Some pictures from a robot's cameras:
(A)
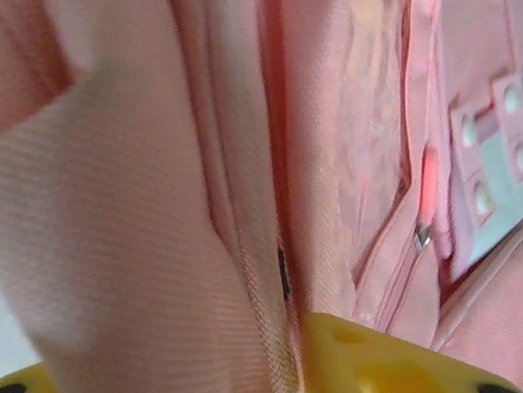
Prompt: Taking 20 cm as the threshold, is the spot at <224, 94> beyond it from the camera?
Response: No.

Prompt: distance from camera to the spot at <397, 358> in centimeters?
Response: Close to 7.5 cm.

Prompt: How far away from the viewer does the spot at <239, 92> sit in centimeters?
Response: Maybe 9.3 cm.

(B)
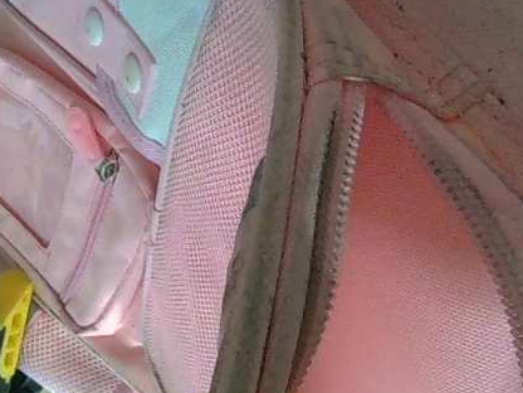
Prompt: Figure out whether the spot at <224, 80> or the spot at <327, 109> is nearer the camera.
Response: The closer one is the spot at <327, 109>.

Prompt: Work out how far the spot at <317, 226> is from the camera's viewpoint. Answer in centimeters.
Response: Close to 7.8 cm.

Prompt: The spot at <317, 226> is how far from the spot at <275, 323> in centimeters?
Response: 1.6 cm or so.

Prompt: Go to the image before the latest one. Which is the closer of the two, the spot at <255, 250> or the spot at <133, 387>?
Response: The closer one is the spot at <133, 387>.

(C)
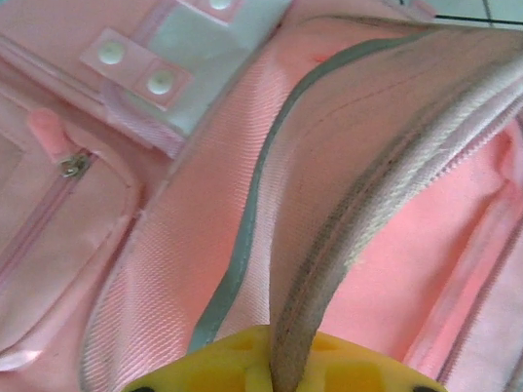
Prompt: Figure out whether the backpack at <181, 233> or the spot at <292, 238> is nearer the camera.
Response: Going with the spot at <292, 238>.

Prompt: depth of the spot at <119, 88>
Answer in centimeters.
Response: 20.3 cm.

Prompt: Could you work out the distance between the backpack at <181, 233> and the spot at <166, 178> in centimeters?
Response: Looks like 3.2 cm.

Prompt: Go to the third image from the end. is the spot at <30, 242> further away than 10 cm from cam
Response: No.

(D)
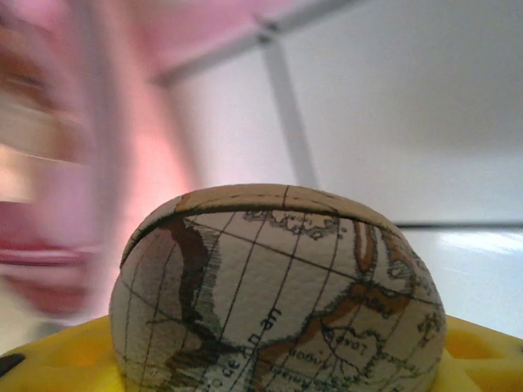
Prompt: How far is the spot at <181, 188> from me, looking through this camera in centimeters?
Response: 22.4 cm.

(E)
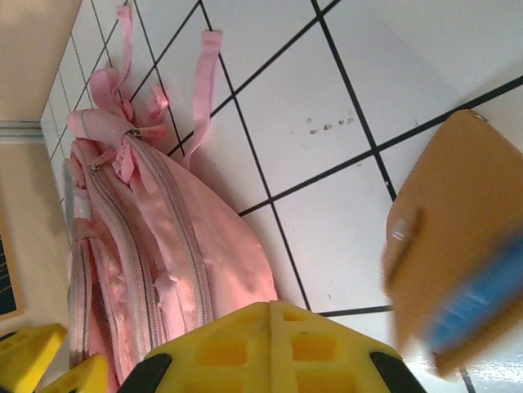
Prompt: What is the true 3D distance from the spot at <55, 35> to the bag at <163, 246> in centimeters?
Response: Estimated: 51.3 cm.

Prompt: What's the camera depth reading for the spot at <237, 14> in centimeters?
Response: It's about 27.1 cm away.

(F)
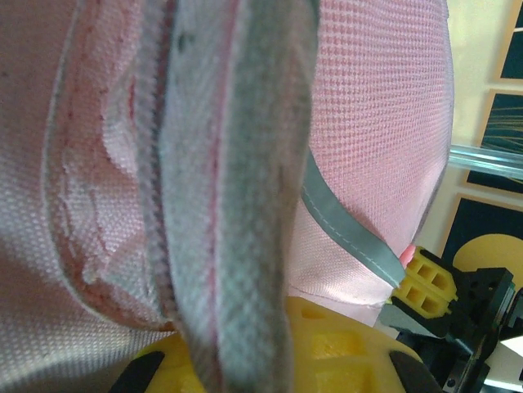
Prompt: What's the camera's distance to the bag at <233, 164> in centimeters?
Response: 6.3 cm.

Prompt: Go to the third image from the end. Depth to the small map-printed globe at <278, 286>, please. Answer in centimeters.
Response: Looks like 5.4 cm.

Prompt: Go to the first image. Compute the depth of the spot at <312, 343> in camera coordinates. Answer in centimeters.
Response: I'd estimate 8.2 cm.

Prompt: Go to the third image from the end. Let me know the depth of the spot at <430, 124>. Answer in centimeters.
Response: Its depth is about 12.6 cm.

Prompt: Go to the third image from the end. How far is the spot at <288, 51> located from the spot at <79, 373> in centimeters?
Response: About 13.9 cm, straight-line.

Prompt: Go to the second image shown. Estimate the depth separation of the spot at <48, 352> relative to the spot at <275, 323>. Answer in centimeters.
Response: Approximately 20.7 cm.

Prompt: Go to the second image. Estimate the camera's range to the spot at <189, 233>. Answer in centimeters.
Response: Approximately 15.7 cm.

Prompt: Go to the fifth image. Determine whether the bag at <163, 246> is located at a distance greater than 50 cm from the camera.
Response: No.

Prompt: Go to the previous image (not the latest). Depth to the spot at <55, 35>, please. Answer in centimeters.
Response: I'd say 54.1 cm.

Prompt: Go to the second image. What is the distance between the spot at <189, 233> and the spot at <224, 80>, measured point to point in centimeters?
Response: 5.2 cm or so.

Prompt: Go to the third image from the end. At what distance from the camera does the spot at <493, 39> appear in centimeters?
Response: That's 10.6 cm.

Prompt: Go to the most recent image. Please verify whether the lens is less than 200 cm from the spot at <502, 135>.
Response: Yes.

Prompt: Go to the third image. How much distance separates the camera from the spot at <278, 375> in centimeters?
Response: Close to 7.2 cm.

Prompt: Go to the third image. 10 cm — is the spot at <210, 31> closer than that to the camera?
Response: No.

